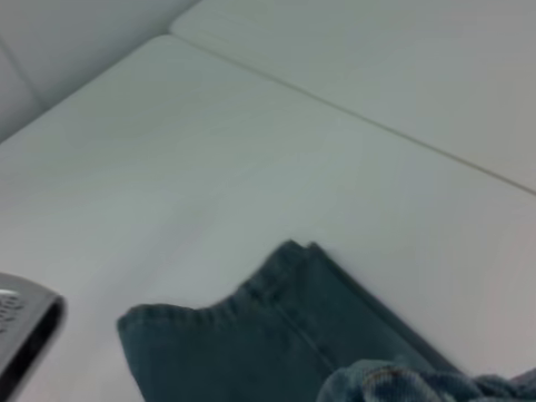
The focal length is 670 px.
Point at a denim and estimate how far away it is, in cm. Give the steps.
Pixel: (299, 323)
Endpoints: (127, 361), (378, 303)
Span in pixels = sqrt((378 - 127)^2 + (361 - 303)^2) = 258 px
Real span: about 19.4 cm
Distance = focal length * real span / span in pixels = 670 * 19.4 / 258 = 50.4 cm
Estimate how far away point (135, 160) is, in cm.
72.8
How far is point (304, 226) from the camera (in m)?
0.57
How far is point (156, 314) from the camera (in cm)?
54.0
